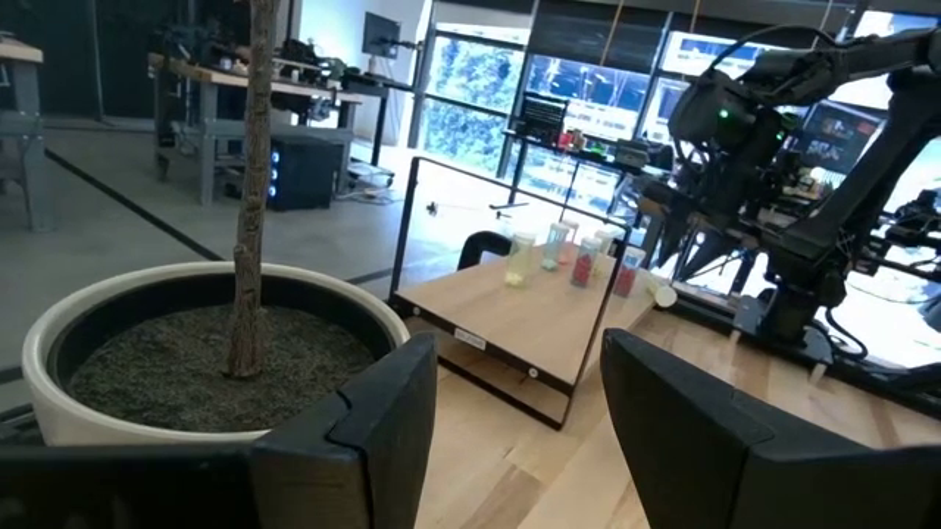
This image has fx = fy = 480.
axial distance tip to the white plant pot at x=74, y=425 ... 0.012 metres
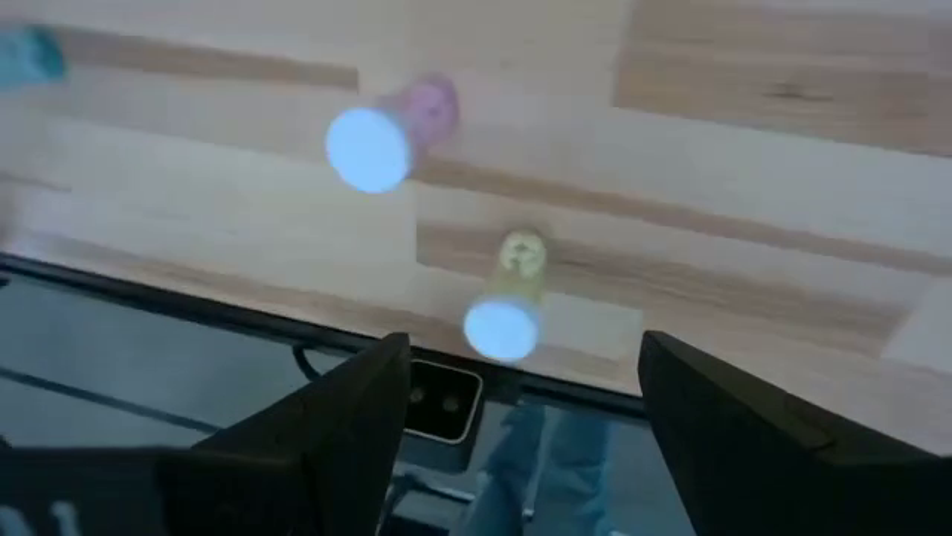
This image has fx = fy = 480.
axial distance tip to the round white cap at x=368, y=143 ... 0.047 metres
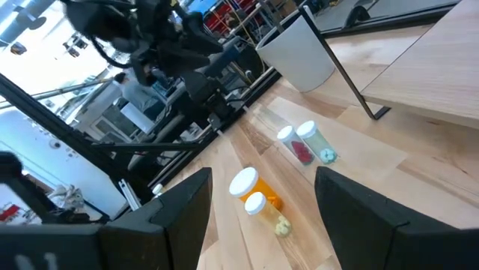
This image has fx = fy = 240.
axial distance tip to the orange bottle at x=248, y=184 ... 0.163 metres
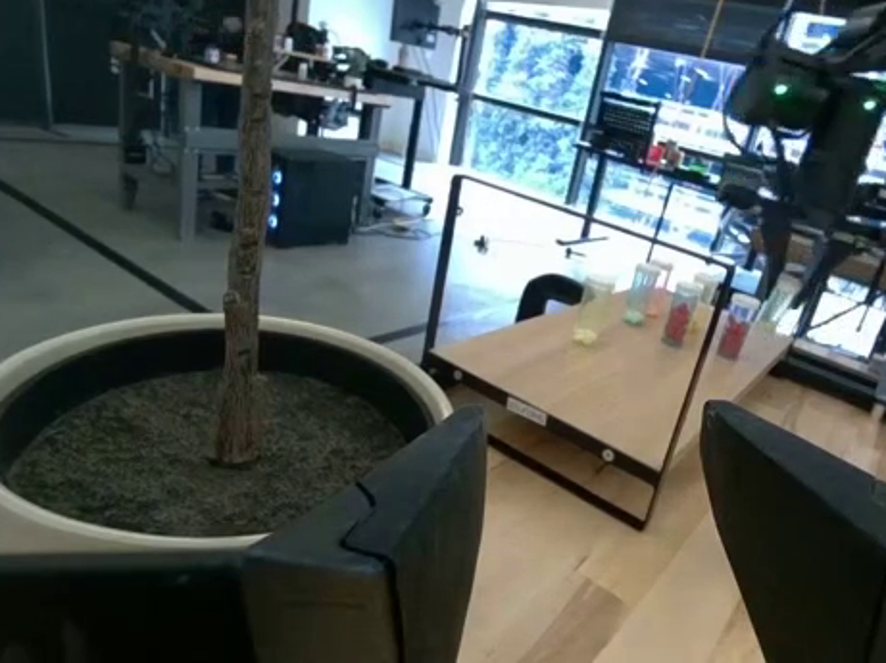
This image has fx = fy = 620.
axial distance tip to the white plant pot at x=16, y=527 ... 0.012 metres
